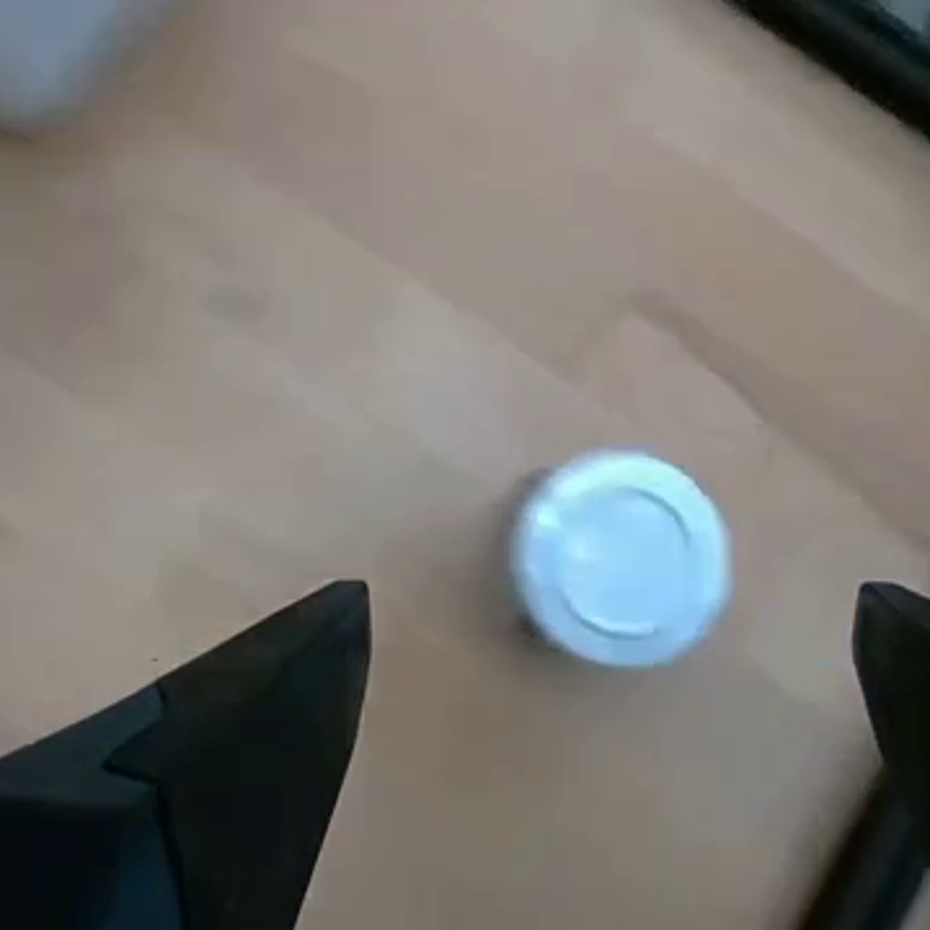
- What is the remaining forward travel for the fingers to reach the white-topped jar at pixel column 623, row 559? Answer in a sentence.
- Along the gripper's pointing direction, the white-topped jar at pixel column 623, row 559 lies ahead of the fingertips by 59 mm.
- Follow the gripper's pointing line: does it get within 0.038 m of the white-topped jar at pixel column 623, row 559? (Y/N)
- Y
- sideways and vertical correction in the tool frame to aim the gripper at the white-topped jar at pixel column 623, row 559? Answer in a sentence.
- The alignment correction needed for the white-topped jar at pixel column 623, row 559 in the gripper frame is 8 mm to the right and 22 mm down.
